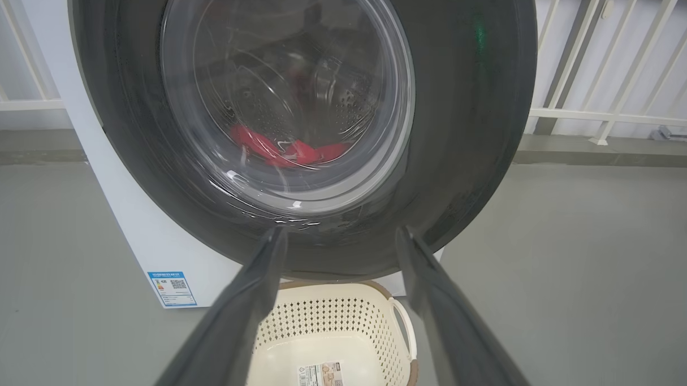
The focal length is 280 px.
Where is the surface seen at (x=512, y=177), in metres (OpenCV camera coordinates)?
(0.773, -0.068, 1.256)

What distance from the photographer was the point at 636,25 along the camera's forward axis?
124.3 cm

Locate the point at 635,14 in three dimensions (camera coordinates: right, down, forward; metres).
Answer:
(1.345, -0.829, 1.221)

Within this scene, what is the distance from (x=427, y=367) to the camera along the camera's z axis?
508 mm

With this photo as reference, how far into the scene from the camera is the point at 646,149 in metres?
1.453

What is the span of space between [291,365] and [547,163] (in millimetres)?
1545

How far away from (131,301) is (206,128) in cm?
50.5

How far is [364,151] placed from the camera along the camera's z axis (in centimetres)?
45.1

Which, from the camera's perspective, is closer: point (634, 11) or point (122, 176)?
point (122, 176)

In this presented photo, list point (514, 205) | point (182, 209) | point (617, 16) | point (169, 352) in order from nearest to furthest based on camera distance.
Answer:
point (182, 209)
point (169, 352)
point (514, 205)
point (617, 16)

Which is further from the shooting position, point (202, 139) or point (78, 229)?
point (78, 229)

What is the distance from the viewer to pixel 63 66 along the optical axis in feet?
1.108

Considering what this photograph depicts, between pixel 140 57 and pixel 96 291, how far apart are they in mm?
630

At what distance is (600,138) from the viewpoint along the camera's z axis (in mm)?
1483

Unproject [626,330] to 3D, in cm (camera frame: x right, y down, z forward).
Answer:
(67.1, 32.4, 60.2)

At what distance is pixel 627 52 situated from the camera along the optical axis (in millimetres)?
1305

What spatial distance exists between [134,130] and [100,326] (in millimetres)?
504

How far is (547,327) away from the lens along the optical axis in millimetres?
609

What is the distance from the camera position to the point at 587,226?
959mm

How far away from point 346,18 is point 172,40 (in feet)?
0.730

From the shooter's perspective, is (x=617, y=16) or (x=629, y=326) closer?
(x=629, y=326)

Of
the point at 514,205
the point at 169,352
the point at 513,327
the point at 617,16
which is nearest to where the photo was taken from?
the point at 169,352

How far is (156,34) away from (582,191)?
153.4 centimetres
